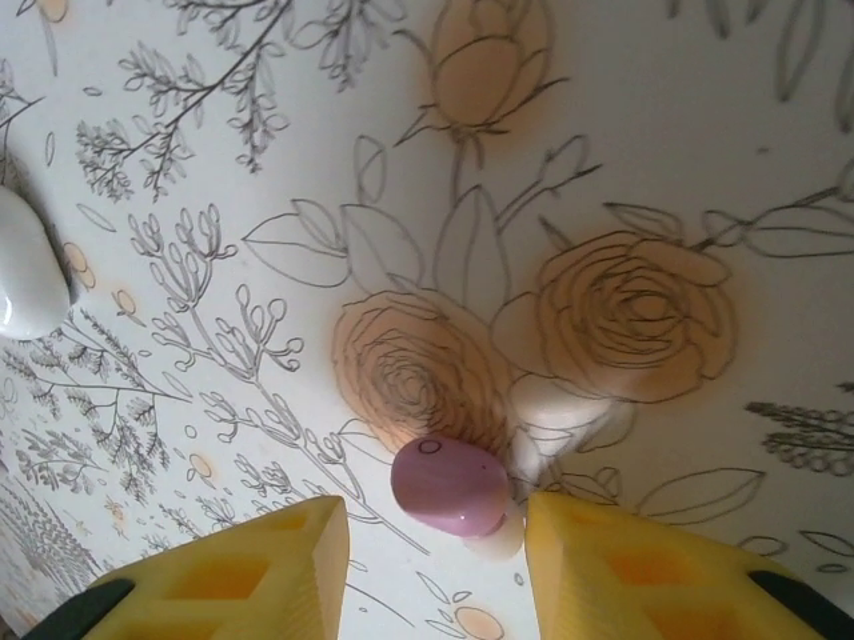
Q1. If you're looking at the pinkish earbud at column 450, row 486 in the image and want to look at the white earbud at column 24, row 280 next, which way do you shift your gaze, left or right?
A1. left

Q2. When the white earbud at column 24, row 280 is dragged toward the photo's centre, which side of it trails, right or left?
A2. left

